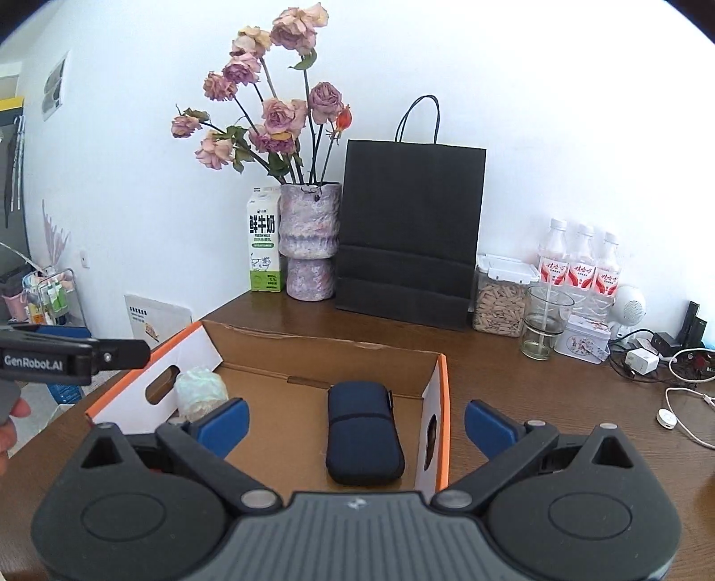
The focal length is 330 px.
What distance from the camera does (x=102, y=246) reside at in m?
1.075

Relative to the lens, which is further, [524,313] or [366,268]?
[366,268]

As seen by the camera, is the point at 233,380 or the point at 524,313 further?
the point at 524,313

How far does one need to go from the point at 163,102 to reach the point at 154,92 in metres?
0.073

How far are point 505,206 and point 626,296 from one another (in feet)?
1.023

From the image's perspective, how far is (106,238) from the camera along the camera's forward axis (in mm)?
1045

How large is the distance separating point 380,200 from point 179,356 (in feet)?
1.361

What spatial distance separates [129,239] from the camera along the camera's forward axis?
0.989m

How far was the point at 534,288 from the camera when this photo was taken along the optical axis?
1.713ft

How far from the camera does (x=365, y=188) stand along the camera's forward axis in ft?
1.850

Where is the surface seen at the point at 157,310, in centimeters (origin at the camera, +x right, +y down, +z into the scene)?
(-73.3, -4.7, 105.7)

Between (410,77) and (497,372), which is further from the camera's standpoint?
(410,77)

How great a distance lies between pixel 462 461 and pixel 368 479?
10.8 centimetres

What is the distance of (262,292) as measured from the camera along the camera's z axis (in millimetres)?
732

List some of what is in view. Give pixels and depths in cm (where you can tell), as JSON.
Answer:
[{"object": "desk", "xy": [536, 402], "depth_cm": 40.2}, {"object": "navy pouch", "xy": [363, 436], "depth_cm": 30.8}, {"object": "cardboard box", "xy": [436, 402]}]

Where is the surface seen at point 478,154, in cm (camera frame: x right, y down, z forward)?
(19.3, -27.0, 46.0)

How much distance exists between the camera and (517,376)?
462 mm

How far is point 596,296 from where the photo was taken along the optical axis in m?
0.530
